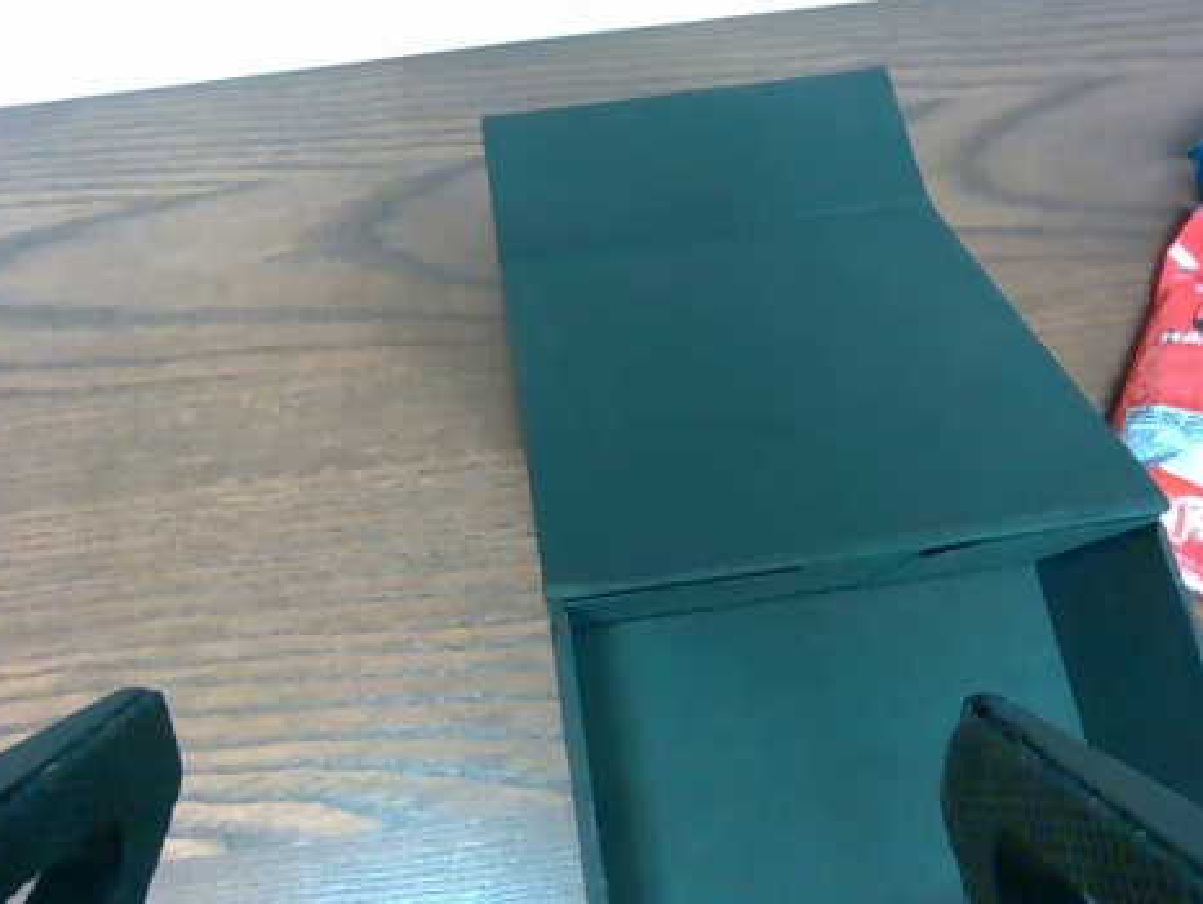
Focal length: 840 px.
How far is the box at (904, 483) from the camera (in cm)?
28.0
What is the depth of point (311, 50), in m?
0.41
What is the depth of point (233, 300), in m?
0.38
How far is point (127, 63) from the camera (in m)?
0.41
